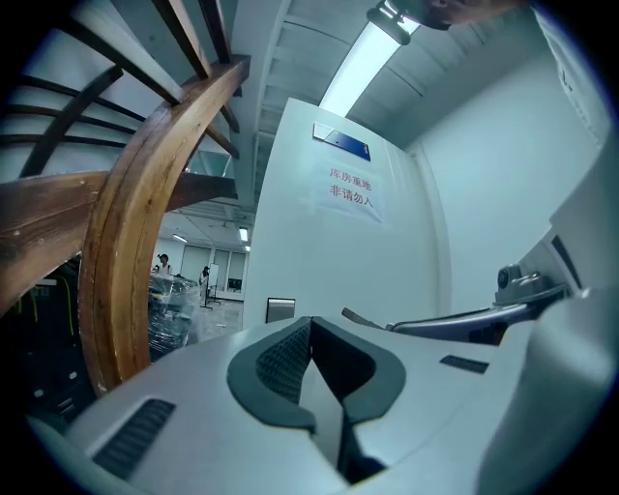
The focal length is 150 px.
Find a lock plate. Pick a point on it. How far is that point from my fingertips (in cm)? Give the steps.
Where the fingertips would meet: pixel (320, 314), depth ≈ 11.0 cm
Lock plate: pixel (280, 309), depth ≈ 34.4 cm
Ahead = object depth - fingertip depth = 34.4 - 11.0 = 23.4 cm
Right of the fingertips ≈ -8.0 cm
Down from the fingertips ≈ 10.3 cm
Total distance = √(ahead² + right² + down²) = √(23.4² + (-8.0)² + 10.3²) = 26.8 cm
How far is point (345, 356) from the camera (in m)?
0.070
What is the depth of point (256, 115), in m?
0.890
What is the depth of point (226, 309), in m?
3.999
